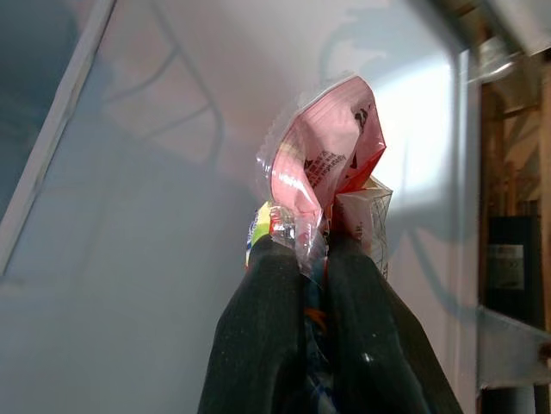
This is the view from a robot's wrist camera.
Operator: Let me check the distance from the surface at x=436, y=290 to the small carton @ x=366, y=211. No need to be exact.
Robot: I get 140 mm.
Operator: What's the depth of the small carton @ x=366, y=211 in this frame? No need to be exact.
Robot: Its depth is about 83 mm.
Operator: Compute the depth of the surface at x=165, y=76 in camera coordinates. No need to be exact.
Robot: Close to 252 mm.
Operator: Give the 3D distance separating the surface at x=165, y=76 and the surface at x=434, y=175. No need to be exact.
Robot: They're about 196 mm apart.
